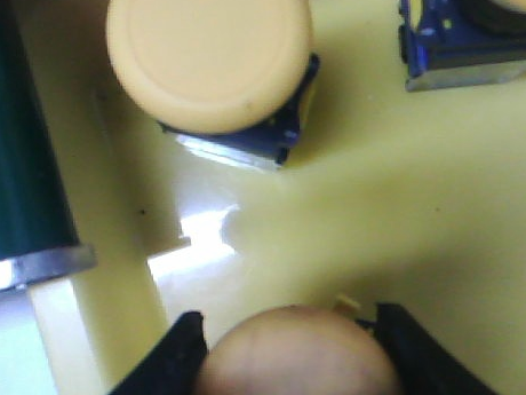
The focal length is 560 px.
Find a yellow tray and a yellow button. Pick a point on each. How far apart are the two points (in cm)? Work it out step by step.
Yellow tray: pixel (492, 208), depth ~ 17.9 cm
Yellow button: pixel (210, 16), depth ~ 10.4 cm
Difference in the image plane ~ 8.7 cm
Depth difference = 17.9 - 10.4 = 7.5 cm
Straight-line distance = sqrt(difference in the image plane**2 + depth difference**2) = sqrt(8.7**2 + 7.5**2) = 11.5 cm
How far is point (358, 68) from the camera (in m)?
0.18
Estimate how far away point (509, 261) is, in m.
0.18
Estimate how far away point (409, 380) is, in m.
0.09
